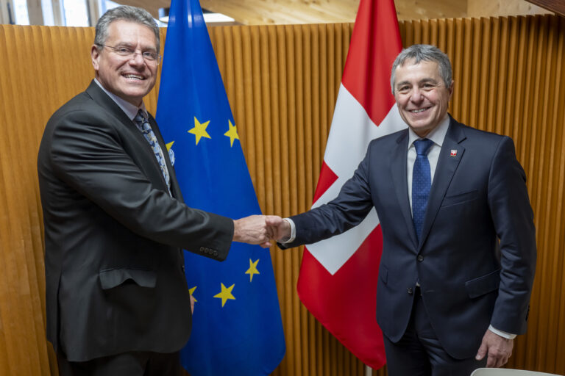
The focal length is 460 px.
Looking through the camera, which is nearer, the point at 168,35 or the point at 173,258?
the point at 173,258

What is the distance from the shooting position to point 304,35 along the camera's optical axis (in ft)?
8.51

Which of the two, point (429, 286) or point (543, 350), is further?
point (543, 350)

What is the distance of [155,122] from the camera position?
6.64ft

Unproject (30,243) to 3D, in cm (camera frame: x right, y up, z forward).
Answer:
(-118, -26, 217)

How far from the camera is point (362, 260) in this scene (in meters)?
2.44

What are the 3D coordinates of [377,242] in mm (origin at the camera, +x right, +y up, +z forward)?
(503, -289, 2439)

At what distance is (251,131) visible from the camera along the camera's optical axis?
2.65 meters

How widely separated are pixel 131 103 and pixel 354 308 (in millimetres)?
1535

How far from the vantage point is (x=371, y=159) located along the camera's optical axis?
2045 mm

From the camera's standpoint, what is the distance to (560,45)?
8.54 ft

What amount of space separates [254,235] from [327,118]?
1.01m

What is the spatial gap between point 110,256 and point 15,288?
0.87 m

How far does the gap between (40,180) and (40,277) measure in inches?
31.6

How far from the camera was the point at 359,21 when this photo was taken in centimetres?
234

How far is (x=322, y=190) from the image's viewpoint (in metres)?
2.43

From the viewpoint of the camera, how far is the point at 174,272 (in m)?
1.77

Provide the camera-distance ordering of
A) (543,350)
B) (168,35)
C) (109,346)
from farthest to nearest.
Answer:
(543,350), (168,35), (109,346)

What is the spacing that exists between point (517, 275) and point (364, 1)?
1.49 metres

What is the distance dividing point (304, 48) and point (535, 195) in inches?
63.8

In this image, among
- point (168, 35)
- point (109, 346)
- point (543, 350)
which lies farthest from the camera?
point (543, 350)

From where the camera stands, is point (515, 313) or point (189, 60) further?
point (189, 60)

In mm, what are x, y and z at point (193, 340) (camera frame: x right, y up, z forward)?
(-458, -782, 2367)
